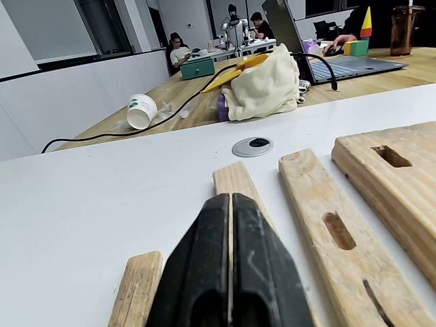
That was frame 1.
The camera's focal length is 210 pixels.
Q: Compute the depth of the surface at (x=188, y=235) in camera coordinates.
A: 6.8cm
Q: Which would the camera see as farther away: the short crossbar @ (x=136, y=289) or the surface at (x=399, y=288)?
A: the short crossbar @ (x=136, y=289)
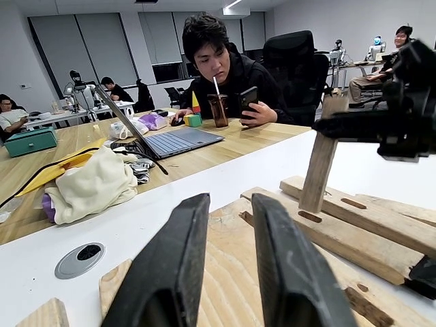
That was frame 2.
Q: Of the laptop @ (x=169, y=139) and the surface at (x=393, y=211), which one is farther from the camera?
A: the laptop @ (x=169, y=139)
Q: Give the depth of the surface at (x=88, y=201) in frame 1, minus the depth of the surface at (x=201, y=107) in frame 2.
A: -77.9cm
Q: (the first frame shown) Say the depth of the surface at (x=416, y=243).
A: 12.4cm
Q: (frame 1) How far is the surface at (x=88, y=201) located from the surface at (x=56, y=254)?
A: 7.9cm
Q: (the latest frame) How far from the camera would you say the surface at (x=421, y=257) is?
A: 19.3cm
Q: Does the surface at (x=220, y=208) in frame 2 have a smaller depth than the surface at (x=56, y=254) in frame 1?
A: nope
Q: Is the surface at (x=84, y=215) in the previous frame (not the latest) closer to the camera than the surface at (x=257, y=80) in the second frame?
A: yep
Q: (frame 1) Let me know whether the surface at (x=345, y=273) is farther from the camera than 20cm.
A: nope
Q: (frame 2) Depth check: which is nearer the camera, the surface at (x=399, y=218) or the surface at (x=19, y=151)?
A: the surface at (x=399, y=218)
